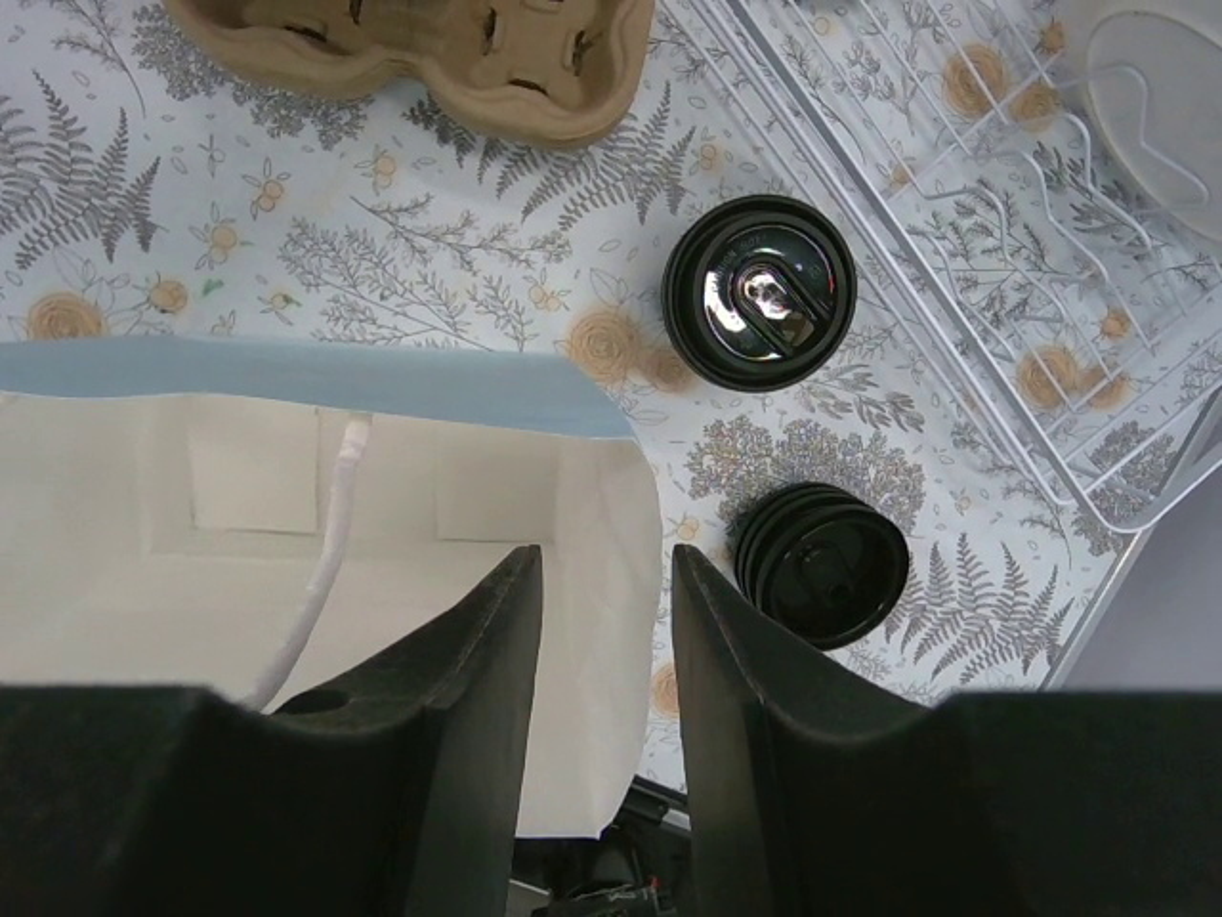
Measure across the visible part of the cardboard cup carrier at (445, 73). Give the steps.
True span ≈ 19.7 cm
Edge pixels: (233, 73), (640, 73)
Span in pixels = 640 − 233 = 407 px
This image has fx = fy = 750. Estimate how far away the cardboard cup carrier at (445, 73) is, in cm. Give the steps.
Distance from the camera = focal length × true span ÷ span in pixels = 750 × 19.7 ÷ 407 = 36.3 cm
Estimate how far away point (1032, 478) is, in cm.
47.9
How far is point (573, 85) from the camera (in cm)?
37.9
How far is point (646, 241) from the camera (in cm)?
42.7
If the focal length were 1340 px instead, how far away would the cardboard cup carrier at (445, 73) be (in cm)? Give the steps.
Distance from the camera = focal length × true span ÷ span in pixels = 1340 × 19.7 ÷ 407 = 64.9 cm
